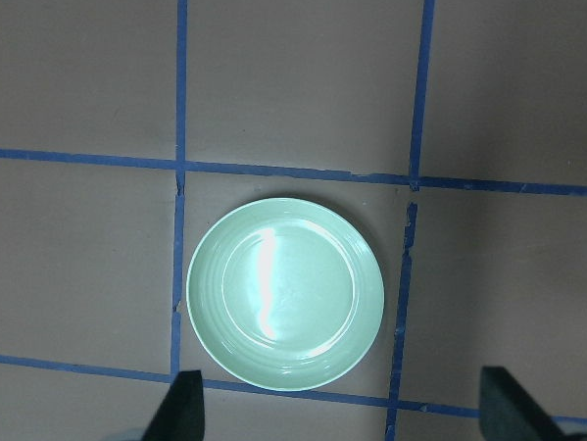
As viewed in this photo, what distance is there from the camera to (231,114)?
0.465 m

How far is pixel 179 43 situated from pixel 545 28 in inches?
13.95

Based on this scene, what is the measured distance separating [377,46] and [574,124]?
0.668 ft

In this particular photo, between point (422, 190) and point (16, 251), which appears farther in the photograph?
point (16, 251)

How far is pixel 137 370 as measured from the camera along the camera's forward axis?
52.3 centimetres

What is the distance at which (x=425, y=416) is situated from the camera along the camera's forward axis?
0.490m

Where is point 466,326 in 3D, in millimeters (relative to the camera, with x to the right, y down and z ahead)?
(181, 111, 470)

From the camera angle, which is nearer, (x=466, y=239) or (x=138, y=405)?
(x=466, y=239)

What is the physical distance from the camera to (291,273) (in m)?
0.479

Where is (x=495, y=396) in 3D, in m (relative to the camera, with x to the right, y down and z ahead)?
(0.061, 0.053, 0.135)

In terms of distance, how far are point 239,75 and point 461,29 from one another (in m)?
0.220

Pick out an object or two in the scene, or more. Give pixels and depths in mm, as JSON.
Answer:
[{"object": "table", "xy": [344, 420], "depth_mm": 502}]

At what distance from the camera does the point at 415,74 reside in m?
0.437

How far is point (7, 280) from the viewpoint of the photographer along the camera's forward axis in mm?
524

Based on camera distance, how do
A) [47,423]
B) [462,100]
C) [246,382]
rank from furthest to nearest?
[47,423], [246,382], [462,100]

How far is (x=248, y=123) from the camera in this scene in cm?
46.4

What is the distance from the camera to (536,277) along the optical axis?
1.488 feet

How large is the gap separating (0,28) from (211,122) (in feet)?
0.806
